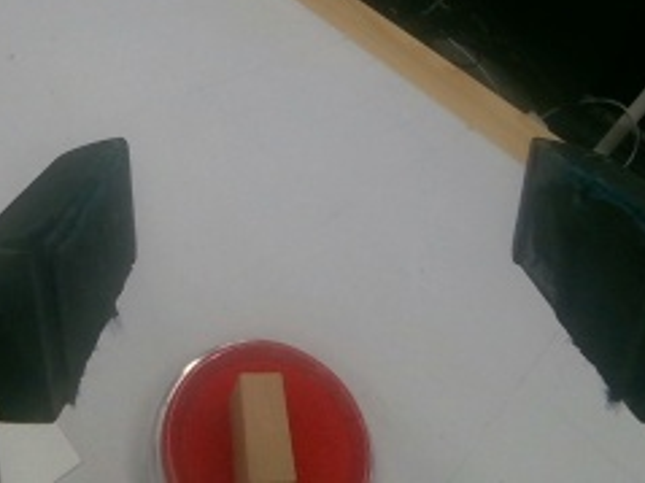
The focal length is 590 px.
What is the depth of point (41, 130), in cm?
30.7
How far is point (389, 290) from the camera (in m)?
0.29
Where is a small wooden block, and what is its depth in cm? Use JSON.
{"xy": [257, 411], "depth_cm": 19.0}
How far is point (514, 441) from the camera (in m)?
0.25
